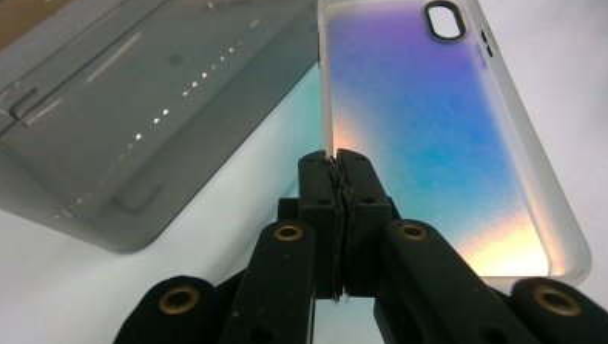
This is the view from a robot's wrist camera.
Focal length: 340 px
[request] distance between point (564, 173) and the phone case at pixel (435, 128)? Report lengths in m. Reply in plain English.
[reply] Straight-line distance, point (564, 173) to the phone case at pixel (435, 128): 0.109 m.
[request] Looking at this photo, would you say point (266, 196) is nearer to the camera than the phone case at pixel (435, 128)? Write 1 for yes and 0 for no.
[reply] 0
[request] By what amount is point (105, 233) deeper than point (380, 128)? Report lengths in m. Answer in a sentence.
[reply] Behind point (380, 128), at a greater camera distance, sits point (105, 233), by 0.054 m.
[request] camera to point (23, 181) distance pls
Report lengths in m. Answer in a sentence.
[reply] Point (23, 181) is at a depth of 0.193 m.
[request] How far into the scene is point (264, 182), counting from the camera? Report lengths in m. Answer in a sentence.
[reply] From where the picture was taken, point (264, 182) is about 0.185 m away.
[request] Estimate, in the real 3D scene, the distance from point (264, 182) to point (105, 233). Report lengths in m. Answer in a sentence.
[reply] Going straight from point (264, 182) to point (105, 233) covers 0.088 m.
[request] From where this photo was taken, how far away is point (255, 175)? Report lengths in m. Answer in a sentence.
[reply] Point (255, 175) appears at a camera distance of 0.187 m.
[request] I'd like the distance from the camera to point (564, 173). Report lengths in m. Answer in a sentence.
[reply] The camera sees point (564, 173) at a depth of 0.179 m.
